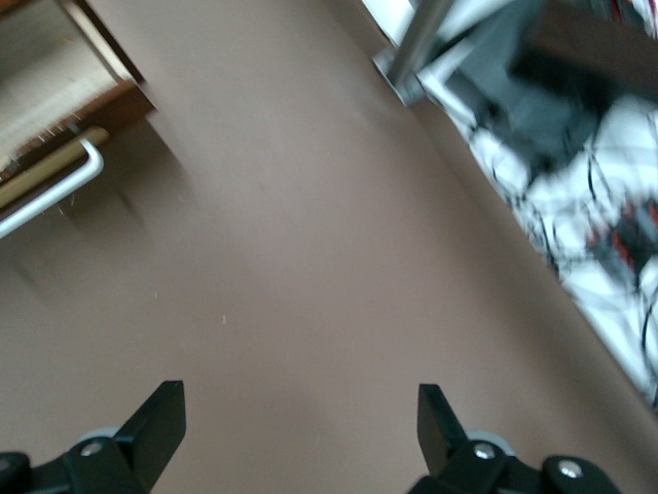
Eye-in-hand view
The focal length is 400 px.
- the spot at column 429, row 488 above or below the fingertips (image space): below
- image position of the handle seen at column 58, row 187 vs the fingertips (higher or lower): higher
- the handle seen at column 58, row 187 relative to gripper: 0.274 m left, then 0.094 m up, then 0.265 m forward
